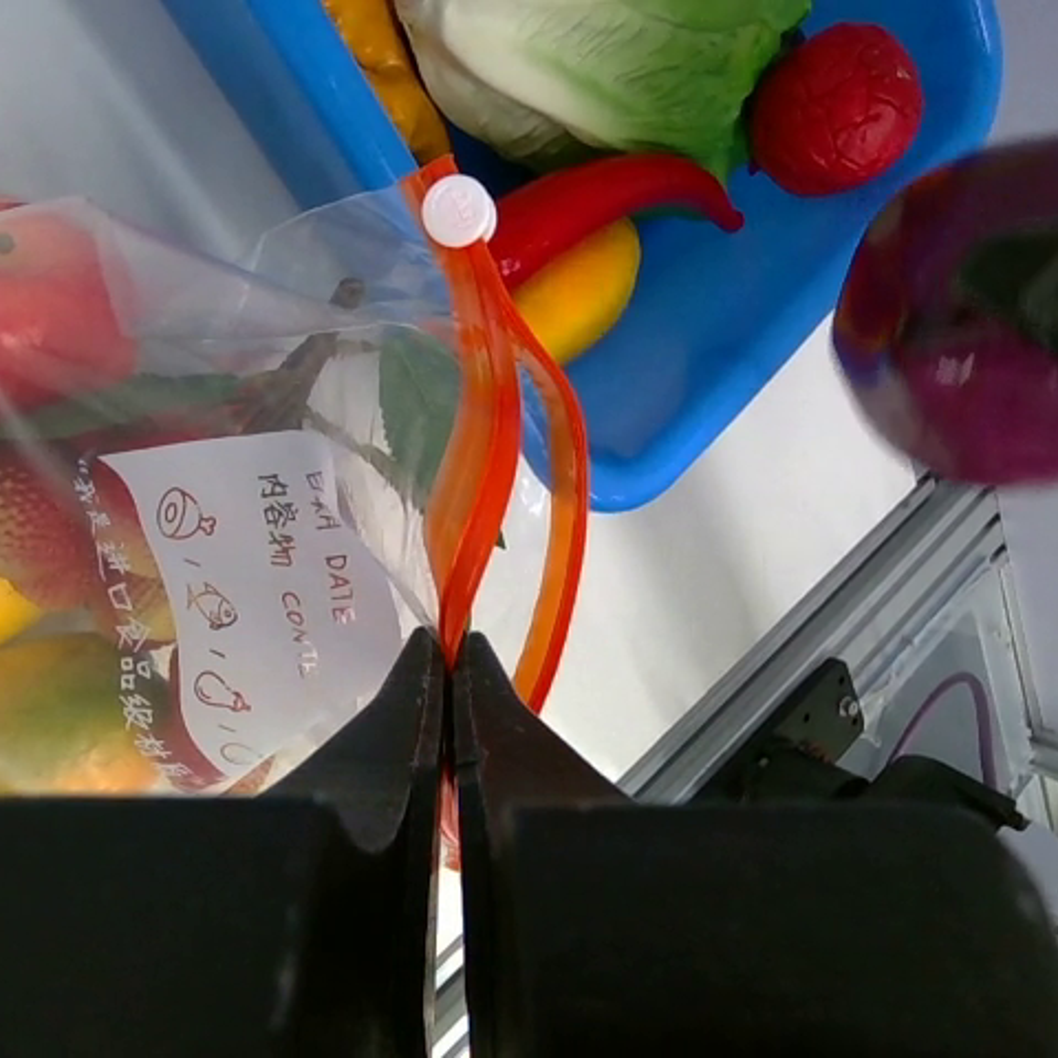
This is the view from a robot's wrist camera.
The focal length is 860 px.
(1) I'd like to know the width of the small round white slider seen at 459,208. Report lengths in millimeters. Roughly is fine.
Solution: Roughly 15 mm.
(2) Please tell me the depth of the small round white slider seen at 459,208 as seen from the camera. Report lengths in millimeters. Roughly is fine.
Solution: Roughly 183 mm.
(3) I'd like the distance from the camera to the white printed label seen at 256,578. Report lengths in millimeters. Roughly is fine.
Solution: Roughly 164 mm.
